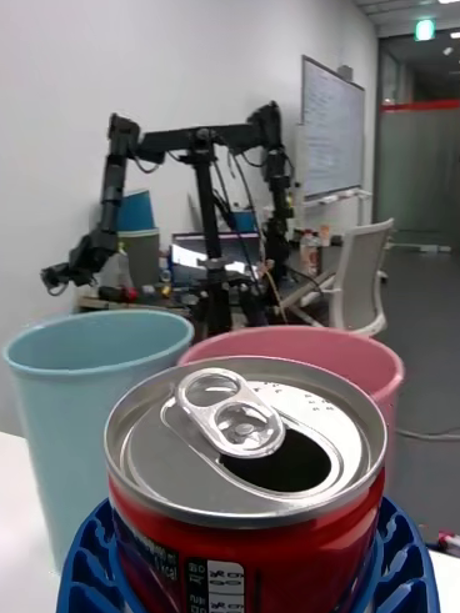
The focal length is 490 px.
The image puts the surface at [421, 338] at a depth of 3.5 metres.
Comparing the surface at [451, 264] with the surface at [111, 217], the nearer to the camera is the surface at [111, 217].
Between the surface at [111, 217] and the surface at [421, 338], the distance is 3.0 metres.
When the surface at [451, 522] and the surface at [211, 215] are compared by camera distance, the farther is the surface at [451, 522].
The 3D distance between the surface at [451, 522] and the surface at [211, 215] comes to 1.4 metres.
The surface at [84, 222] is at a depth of 2.0 metres.
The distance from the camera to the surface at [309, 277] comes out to 2.1 metres.
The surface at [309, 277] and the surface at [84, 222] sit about 1.0 metres from each other.
